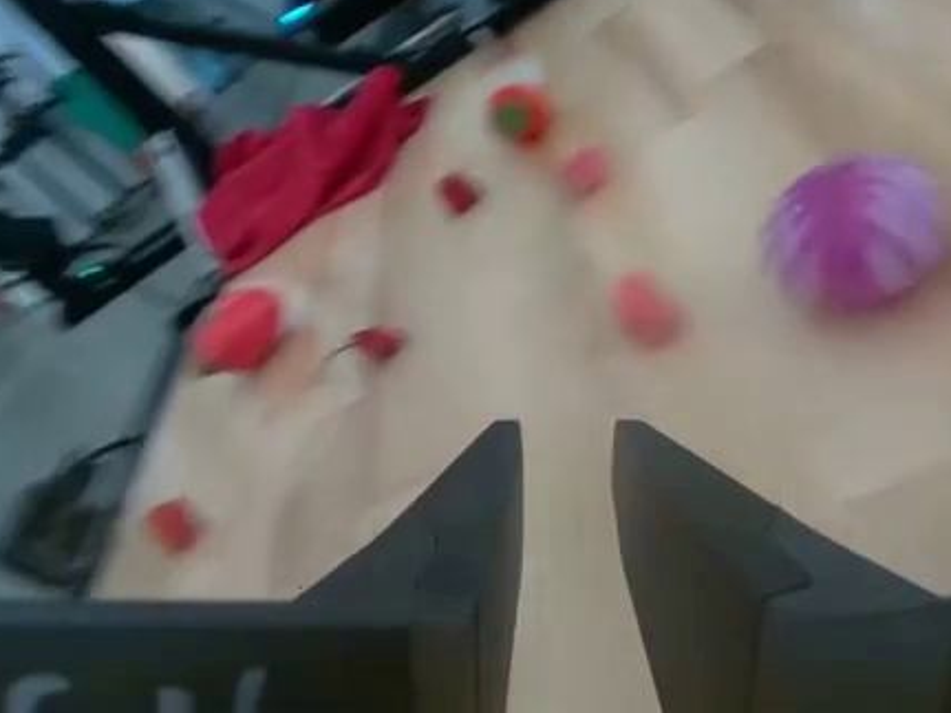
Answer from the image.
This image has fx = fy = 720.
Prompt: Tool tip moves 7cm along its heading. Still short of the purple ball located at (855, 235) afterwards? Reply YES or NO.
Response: YES

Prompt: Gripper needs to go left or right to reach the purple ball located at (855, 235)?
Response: right

